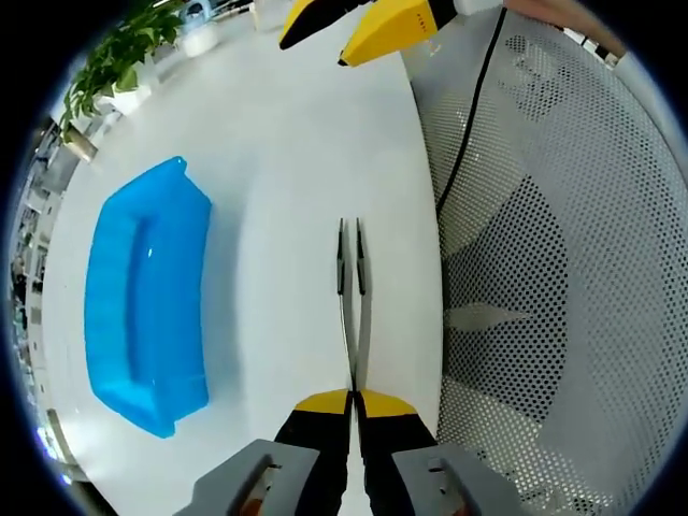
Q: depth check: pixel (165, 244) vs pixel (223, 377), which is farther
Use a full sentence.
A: In this photo, of pixel (165, 244) and pixel (223, 377), the more distant one is pixel (223, 377).
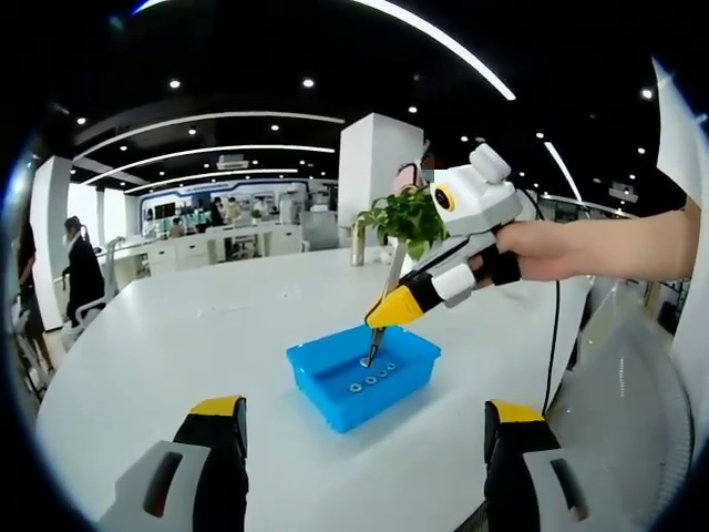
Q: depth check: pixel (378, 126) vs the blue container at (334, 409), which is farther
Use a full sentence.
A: In this photo, of pixel (378, 126) and the blue container at (334, 409), the more distant one is pixel (378, 126).
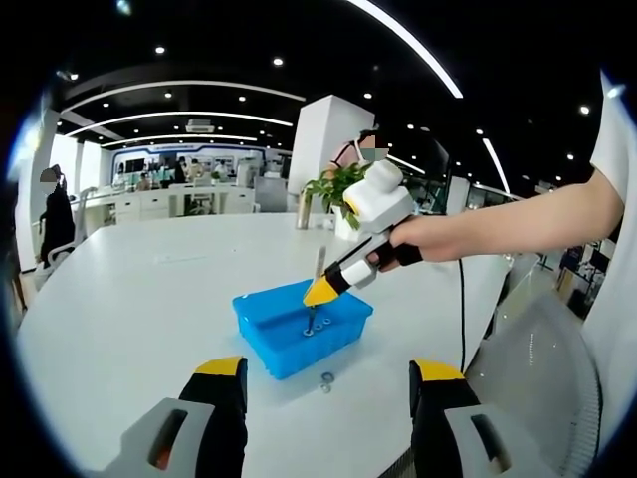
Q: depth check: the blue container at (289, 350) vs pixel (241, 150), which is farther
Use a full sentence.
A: In this photo, of the blue container at (289, 350) and pixel (241, 150), the more distant one is pixel (241, 150).
